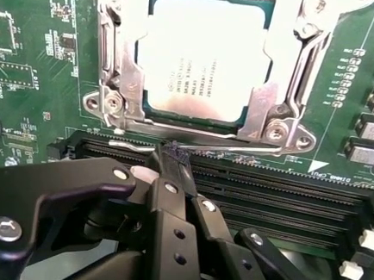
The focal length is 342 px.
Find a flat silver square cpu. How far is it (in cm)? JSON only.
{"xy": [205, 59], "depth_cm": 12.6}
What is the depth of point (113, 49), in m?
0.134
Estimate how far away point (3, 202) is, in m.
0.079
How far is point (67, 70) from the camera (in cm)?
15.2
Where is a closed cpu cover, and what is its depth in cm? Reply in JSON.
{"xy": [286, 67], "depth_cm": 12.1}
